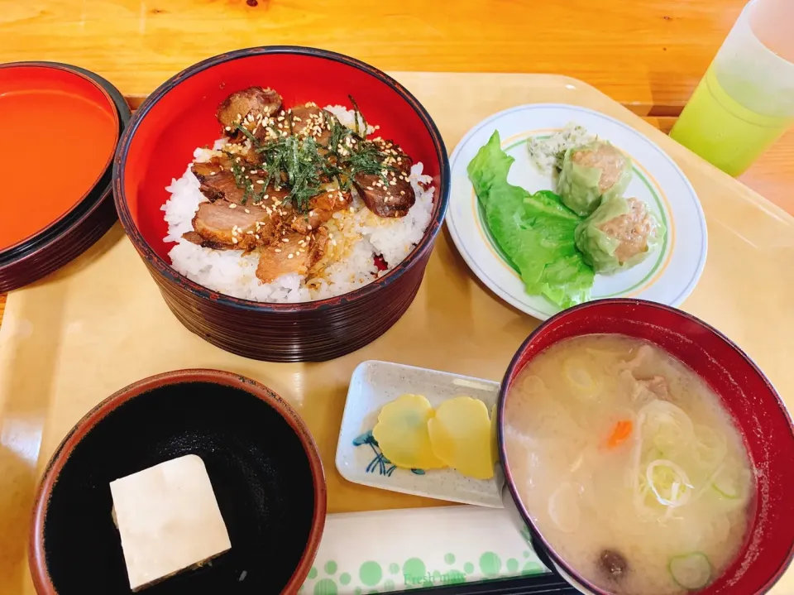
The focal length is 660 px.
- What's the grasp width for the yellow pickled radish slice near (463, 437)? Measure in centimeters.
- 3.7 cm
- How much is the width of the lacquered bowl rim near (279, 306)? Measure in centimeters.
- 14.6 cm
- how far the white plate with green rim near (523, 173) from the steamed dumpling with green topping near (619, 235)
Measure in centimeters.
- 7.5 cm
